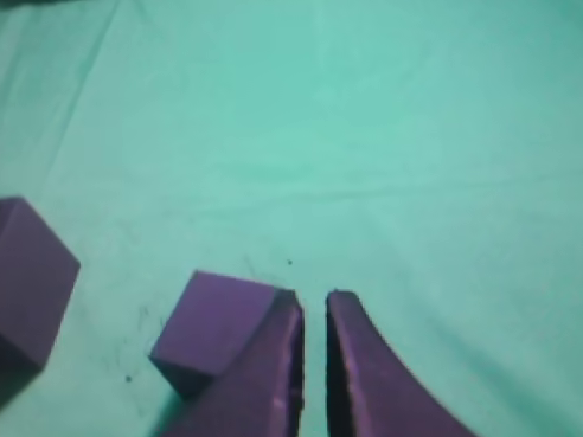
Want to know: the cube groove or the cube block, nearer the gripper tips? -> The cube block.
